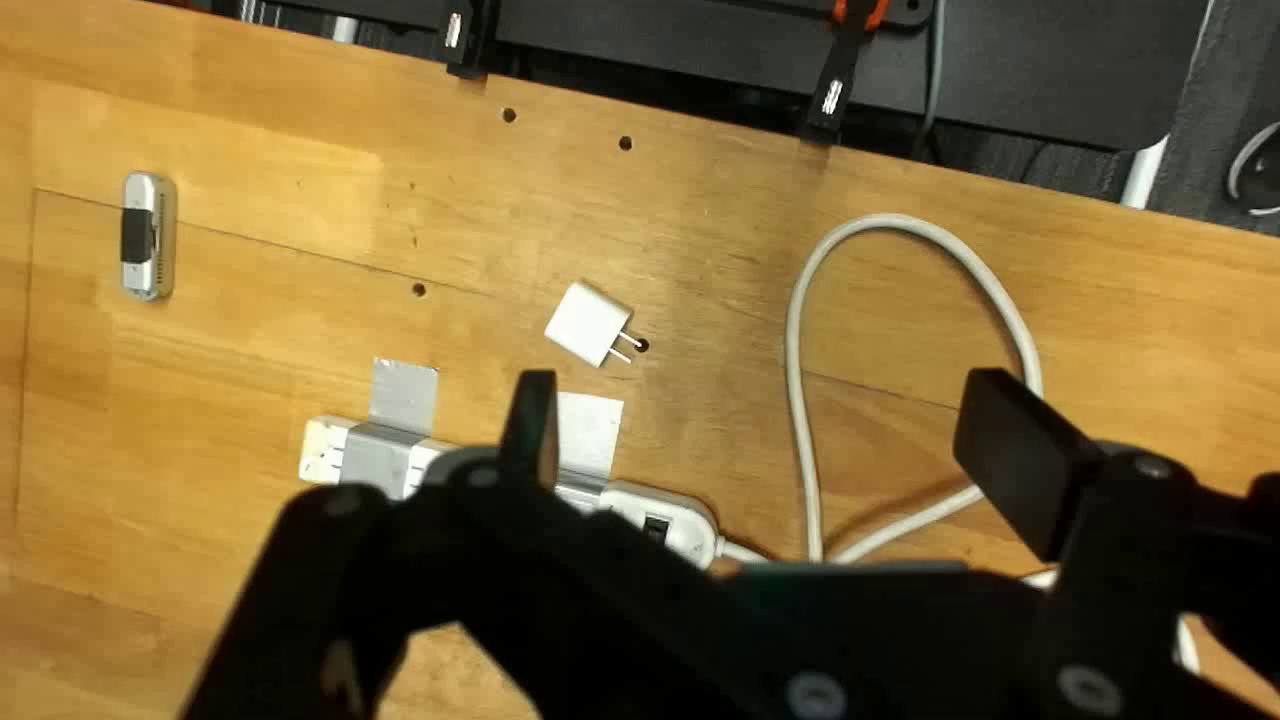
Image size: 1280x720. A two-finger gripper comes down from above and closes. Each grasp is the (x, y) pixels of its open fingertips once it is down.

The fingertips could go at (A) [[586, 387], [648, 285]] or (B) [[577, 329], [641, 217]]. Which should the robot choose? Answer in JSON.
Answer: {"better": "A", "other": "finger_hits_object"}

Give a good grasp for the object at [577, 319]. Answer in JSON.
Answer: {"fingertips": [[553, 296], [633, 347]]}

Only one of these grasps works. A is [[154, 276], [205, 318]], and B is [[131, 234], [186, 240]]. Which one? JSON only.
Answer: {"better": "B", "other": "finger_hits_object"}

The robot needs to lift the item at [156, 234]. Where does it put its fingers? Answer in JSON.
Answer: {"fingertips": [[115, 255], [202, 222]]}

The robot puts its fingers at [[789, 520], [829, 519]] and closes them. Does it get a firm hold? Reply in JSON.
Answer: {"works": false, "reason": "off_balance"}

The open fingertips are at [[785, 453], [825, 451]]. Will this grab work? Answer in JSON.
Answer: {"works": true}

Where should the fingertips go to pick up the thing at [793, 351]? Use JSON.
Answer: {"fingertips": [[776, 434], [826, 429]]}

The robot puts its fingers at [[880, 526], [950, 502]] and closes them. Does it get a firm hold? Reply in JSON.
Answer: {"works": false, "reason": "too_narrow"}

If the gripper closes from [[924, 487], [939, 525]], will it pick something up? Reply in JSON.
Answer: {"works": true}

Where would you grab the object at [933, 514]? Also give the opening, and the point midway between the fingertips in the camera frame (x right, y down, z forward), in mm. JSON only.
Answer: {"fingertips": [[902, 496], [923, 534]], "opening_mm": 29, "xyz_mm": [177, 99, 480]}

